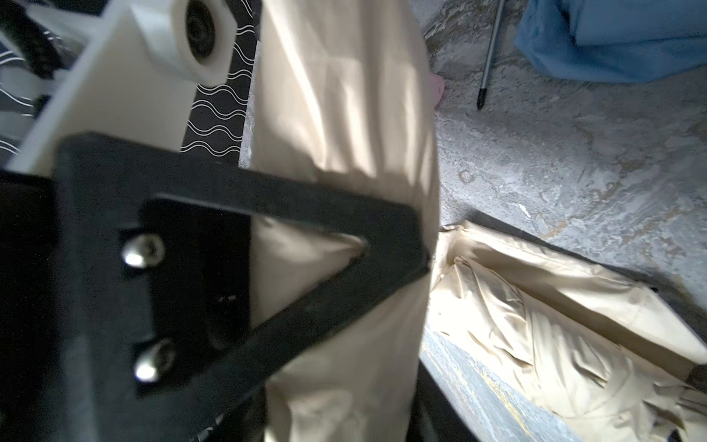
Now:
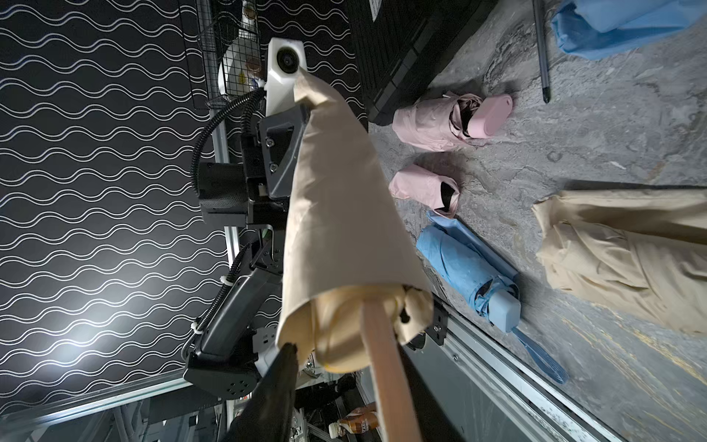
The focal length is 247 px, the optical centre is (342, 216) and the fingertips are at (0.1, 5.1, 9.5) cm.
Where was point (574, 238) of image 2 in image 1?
[475, 289]
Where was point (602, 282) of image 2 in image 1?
[488, 345]
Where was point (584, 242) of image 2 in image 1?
[484, 298]
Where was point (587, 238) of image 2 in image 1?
[488, 293]
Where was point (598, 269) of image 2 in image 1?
[491, 332]
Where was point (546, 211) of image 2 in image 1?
[447, 242]
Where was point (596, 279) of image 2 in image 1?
[484, 340]
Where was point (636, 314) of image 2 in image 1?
[507, 381]
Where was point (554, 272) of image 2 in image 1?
[439, 314]
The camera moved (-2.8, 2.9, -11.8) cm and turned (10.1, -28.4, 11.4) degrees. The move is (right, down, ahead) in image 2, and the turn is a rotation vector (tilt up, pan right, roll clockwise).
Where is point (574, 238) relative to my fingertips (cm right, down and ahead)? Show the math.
Same point in image 1: (475, 289)
Lens distortion: small
Without the rotation = (475, 289) rotated by (-10.1, 28.4, -11.4) degrees = (782, 340)
Parallax in x = 782 - 574 = 208 px
Pixels from centre = 782 - 342 = 440 px
Depth = (focal length * move right - pixels from centre * move ahead) / parallax = (247 * (-2.8) - 440 * (-11.8)) / 208 = (-691.6 - (-5192)) / 208 = 4500.4 / 208 = 21.6 cm
Right of the camera ≈ 20.4 cm
Down from the camera ≈ 1.8 cm
From the fingertips = (right, down, depth) - fingertips = (20.4, 1.8, 21.6) - (0.1, 5.1, 9.5) = (20.3, -3.3, 12.1) cm
Would closing now pinch that exact spot? no
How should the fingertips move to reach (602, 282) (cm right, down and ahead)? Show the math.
Same point in image 1: (488, 345)
Lens distortion: small
Without the rotation = (488, 345) rotated by (-10.1, 28.4, -11.4) degrees = (888, 464)
Parallax in x = 888 - 602 = 286 px
Pixels from centre = 888 - 342 = 546 px
Depth = (focal length * move right - pixels from centre * move ahead) / parallax = (247 * (-2.8) - 546 * (-11.8)) / 286 = (-691.6 - (-6442.8)) / 286 = 5751.2 / 286 = 20.1 cm
Right of the camera ≈ 21.2 cm
Down from the camera ≈ 5.0 cm
From the fingertips = (right, down, depth) - fingertips = (21.2, 5.0, 20.1) - (0.1, 5.1, 9.5) = (21.1, -0.1, 10.6) cm
Would closing now pinch that exact spot? no
